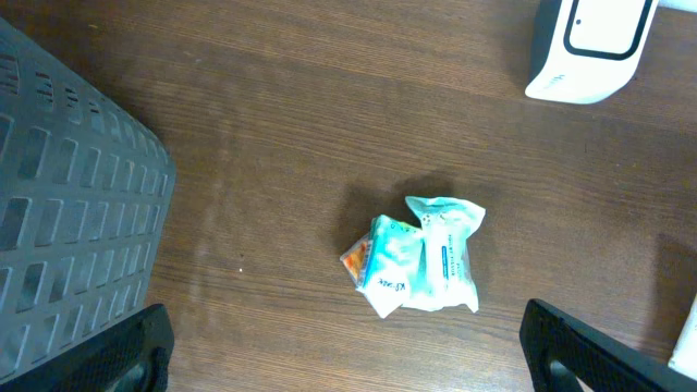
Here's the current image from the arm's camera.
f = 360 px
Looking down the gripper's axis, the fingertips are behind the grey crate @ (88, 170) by 14.2 centimeters.
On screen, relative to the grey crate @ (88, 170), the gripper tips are lower.
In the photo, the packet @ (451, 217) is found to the right of the gripper.
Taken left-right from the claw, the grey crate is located 17.0 centimeters left.
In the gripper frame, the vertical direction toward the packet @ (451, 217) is down.
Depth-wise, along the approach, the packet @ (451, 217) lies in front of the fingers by 23.6 centimeters.
